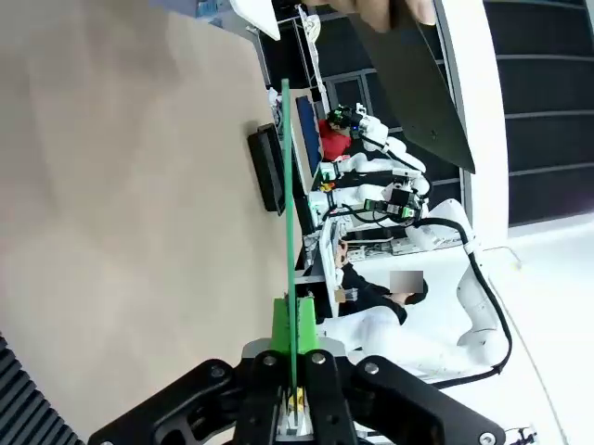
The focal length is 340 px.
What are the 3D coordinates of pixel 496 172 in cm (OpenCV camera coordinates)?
(281.8, -77.3, 413.2)

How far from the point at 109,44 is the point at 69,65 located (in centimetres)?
7.2

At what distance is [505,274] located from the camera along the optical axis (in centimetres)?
382.7

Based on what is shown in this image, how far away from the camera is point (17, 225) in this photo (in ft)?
0.55

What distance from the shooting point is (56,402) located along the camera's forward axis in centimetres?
16.6

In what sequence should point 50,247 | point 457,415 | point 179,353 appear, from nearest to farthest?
point 457,415 < point 50,247 < point 179,353

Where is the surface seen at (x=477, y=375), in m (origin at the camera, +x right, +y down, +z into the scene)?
(0.512, 0.418, 0.792)

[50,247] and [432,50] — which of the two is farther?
[432,50]

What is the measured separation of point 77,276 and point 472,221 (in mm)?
5046

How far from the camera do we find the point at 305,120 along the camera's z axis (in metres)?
2.16

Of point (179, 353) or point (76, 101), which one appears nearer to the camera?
point (76, 101)

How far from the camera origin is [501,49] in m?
3.54

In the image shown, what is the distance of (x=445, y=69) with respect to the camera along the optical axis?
154.80 inches

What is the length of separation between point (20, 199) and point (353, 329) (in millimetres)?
847

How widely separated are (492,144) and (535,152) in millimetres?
861

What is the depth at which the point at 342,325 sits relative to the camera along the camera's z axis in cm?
90.4

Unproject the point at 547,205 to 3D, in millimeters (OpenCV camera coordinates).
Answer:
(4012, -356, 4324)

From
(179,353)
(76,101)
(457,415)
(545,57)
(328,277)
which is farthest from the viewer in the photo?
(545,57)

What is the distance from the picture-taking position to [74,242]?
8.62 inches

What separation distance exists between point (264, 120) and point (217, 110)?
0.913 ft

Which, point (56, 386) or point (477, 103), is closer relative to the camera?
point (56, 386)

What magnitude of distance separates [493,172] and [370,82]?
214.4cm

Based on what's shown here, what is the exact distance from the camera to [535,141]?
3.97 m
